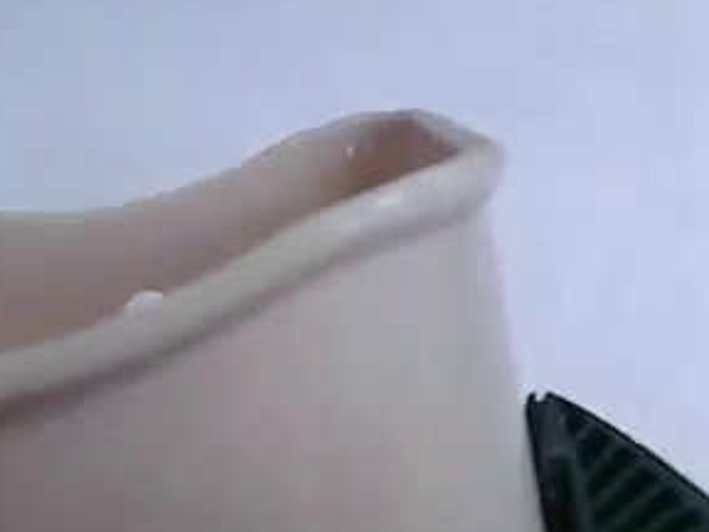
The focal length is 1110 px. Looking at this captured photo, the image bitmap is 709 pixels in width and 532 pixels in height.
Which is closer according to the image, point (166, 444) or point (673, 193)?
point (166, 444)

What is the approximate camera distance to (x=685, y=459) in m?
0.360

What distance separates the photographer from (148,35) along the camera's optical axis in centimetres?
49.5

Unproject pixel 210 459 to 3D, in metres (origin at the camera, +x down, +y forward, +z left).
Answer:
(0.016, 0.096, 0.012)

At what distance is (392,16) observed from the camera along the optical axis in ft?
1.550

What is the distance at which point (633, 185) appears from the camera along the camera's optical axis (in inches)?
16.25

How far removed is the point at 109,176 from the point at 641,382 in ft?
0.746

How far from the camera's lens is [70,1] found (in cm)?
51.3

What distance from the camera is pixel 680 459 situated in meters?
0.360

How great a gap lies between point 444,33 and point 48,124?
16.7cm

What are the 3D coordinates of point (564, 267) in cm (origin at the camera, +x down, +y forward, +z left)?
(0.1, 40.3, -7.7)

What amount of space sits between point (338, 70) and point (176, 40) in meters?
0.074

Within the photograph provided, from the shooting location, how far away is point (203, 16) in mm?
494

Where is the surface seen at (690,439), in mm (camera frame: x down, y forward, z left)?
(59, 362, -112)

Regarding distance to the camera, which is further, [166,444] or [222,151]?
[222,151]

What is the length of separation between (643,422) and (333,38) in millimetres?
212

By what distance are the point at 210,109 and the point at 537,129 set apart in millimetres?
135

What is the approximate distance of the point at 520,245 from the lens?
411 millimetres

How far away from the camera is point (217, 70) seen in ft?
1.571

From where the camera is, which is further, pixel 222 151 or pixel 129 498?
pixel 222 151

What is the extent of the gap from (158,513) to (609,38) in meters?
0.386
